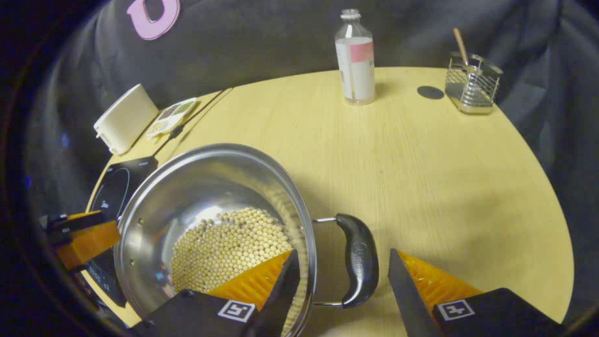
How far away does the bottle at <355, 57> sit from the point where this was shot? roughly 27.6 centimeters
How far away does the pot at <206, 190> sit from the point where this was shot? roughly 26.3 centimeters
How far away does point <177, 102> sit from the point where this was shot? roughly 60.0 centimeters
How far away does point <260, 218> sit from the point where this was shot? roughly 24.9 centimeters
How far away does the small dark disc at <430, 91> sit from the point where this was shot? roughly 33.3 centimeters
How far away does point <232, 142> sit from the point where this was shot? roughly 37.3 centimeters
